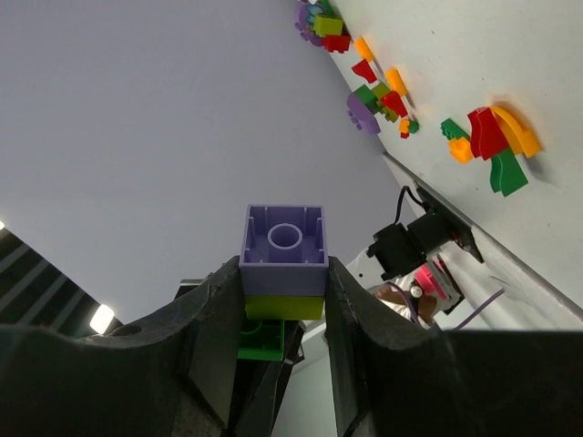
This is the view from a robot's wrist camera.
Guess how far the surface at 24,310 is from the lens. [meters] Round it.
About 2.75 m
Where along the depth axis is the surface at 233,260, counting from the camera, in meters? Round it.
About 0.13 m
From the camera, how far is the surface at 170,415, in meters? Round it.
About 0.07 m
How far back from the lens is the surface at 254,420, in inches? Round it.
About 8 in
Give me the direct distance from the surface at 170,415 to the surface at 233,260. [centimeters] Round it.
About 7 cm
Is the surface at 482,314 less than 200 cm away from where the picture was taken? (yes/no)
Yes
